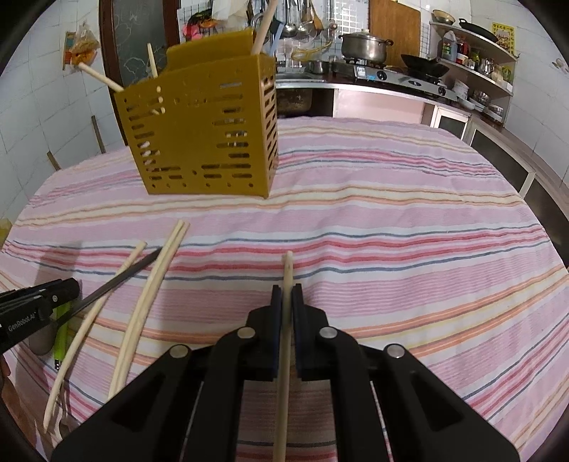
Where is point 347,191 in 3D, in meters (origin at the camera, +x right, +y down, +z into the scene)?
(0.060, -0.041, 0.203)

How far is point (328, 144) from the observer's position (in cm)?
27.0

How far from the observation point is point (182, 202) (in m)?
0.207

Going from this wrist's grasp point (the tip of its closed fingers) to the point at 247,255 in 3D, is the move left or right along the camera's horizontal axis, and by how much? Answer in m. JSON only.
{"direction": "left", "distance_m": 0.028}

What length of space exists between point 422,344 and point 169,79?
269 mm

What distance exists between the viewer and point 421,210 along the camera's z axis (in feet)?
0.600

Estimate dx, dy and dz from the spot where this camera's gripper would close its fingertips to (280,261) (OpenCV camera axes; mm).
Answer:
(-4, -17, 22)

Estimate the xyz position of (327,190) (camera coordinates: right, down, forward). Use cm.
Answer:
(4.0, -4.1, 20.5)

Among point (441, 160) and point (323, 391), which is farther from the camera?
point (441, 160)

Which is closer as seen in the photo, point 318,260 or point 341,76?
point 318,260

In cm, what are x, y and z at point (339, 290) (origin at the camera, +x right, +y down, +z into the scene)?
(3.5, 3.7, 13.5)

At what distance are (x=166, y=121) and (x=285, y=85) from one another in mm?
785

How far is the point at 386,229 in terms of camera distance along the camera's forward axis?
0.550 feet

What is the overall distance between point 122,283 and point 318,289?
0.502 ft

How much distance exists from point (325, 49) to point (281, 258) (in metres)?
1.474

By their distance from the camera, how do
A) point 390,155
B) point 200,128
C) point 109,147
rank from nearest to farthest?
1. point 200,128
2. point 390,155
3. point 109,147

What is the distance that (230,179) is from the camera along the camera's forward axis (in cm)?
20.0

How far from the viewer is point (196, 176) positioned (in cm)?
20.0

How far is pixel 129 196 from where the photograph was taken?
8.68 inches

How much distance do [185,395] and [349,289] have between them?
4.45 inches

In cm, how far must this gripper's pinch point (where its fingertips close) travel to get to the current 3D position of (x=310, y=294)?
1.6

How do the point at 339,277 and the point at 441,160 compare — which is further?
the point at 441,160

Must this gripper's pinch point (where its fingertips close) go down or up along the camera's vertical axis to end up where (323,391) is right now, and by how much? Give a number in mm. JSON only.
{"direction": "down", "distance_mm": 47}

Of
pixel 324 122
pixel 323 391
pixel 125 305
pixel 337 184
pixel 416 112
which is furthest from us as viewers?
pixel 416 112

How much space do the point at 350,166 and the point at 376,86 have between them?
34.40 inches

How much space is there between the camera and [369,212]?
18.1cm

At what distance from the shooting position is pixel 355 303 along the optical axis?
128 mm
